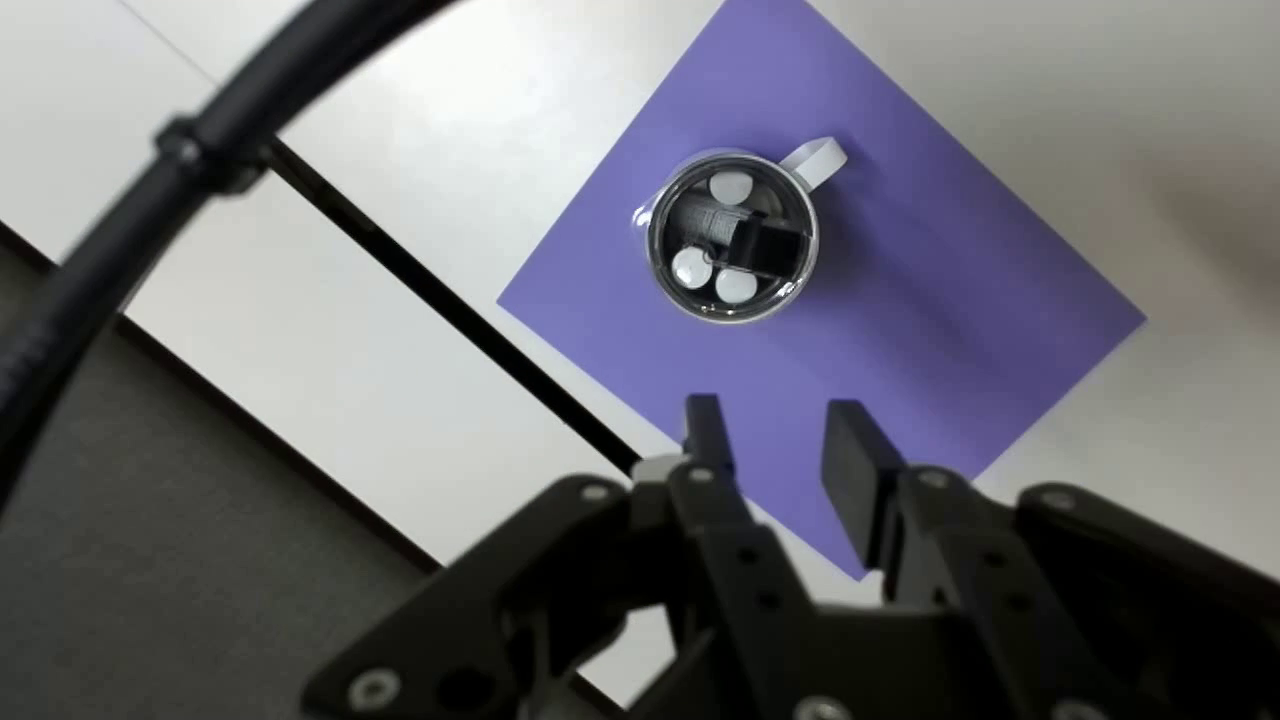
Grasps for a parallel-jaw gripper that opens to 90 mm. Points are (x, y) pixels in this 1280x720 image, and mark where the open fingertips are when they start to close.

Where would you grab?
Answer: [[641, 208], [814, 188]]

